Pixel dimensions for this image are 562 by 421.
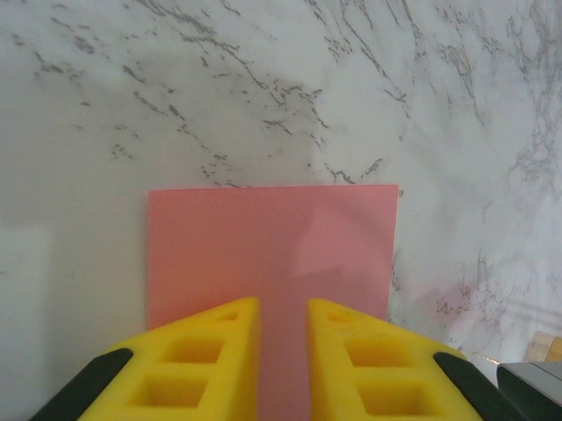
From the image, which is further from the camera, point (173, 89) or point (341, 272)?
point (341, 272)

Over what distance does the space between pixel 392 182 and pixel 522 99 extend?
16.3 cm

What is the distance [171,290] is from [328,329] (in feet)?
0.119

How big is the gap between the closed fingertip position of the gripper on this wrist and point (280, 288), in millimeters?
8

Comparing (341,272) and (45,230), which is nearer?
(45,230)

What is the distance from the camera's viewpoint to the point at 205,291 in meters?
0.084

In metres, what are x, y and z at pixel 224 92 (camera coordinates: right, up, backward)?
(-0.013, 0.028, -0.081)

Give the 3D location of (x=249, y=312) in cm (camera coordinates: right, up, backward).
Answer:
(-0.7, -2.4, -8.0)

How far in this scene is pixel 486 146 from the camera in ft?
0.640

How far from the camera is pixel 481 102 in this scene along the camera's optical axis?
0.183 metres

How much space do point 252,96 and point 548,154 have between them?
1.030ft

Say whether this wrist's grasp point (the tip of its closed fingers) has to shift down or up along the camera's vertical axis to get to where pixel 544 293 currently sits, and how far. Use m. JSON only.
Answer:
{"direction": "down", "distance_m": 0.059}

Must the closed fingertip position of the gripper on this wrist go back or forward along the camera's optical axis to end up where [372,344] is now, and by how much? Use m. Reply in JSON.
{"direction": "back", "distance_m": 0.025}

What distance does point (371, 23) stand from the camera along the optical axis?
0.373 feet

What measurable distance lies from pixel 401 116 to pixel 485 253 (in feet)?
0.440

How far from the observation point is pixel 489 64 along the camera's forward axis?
18.4 centimetres

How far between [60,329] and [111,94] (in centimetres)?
4.6

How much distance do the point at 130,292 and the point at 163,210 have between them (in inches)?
0.74

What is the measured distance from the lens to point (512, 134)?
0.730 ft

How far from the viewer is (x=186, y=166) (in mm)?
77

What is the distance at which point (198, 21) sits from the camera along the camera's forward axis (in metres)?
0.075

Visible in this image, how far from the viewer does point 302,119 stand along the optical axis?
0.099m

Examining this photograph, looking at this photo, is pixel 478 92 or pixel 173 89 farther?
pixel 478 92

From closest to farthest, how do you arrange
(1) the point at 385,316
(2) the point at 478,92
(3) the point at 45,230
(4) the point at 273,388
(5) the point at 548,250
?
(3) the point at 45,230 < (4) the point at 273,388 < (1) the point at 385,316 < (2) the point at 478,92 < (5) the point at 548,250

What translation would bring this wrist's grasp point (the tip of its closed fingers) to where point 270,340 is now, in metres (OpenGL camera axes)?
(-0.004, -0.009, -0.006)

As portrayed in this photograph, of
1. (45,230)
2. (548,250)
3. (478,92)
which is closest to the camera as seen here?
(45,230)

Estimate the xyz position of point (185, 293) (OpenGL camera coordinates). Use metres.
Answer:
(-0.022, -0.020, -0.081)
